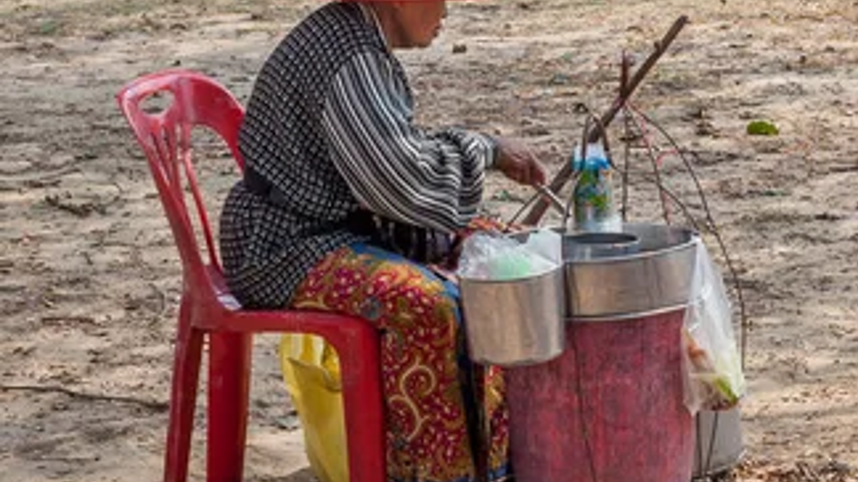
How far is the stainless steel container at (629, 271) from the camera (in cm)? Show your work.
Edge pixels: (564, 269), (694, 269)
True size ≈ 25.1 cm
Size in pixels = 694 - 564 = 130 px
Focal length ≈ 4850 px
Distance from the camera = focal length · true size / size in pixels = 4850 · 25.1 / 130 = 936.4 cm
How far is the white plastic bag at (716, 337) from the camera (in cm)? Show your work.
Edge pixels: (701, 238), (714, 409)
True size ≈ 34.0 cm
Size in pixels = √((714 - 701)² + (409 - 238)²) = 171 px
Distance from the camera = focal length · true size / size in pixels = 4850 · 34.0 / 171 = 964.3 cm
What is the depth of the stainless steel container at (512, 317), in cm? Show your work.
Edge pixels: (463, 317), (565, 317)
True size ≈ 19.4 cm
Size in pixels = 565 - 463 = 102 px
Distance from the camera = focal length · true size / size in pixels = 4850 · 19.4 / 102 = 922.5 cm
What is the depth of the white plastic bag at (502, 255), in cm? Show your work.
Edge pixels: (458, 260), (561, 253)
True size ≈ 19.7 cm
Size in pixels = √((561 - 458)² + (260 - 253)²) = 103 px
Distance from the camera = focal length · true size / size in pixels = 4850 · 19.7 / 103 = 927.6 cm
